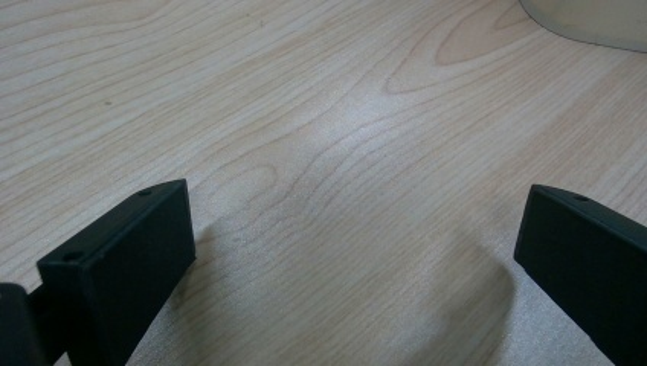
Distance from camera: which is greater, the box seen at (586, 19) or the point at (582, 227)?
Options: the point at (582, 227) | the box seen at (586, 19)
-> the box seen at (586, 19)
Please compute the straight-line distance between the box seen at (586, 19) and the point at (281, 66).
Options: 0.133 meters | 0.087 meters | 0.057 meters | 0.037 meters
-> 0.133 meters
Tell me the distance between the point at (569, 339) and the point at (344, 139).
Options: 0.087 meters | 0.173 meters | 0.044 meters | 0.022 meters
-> 0.087 meters
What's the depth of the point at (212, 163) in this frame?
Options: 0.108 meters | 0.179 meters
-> 0.108 meters
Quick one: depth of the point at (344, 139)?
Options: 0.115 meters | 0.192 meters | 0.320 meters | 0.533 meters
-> 0.115 meters
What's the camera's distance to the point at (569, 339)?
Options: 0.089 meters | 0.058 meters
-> 0.089 meters
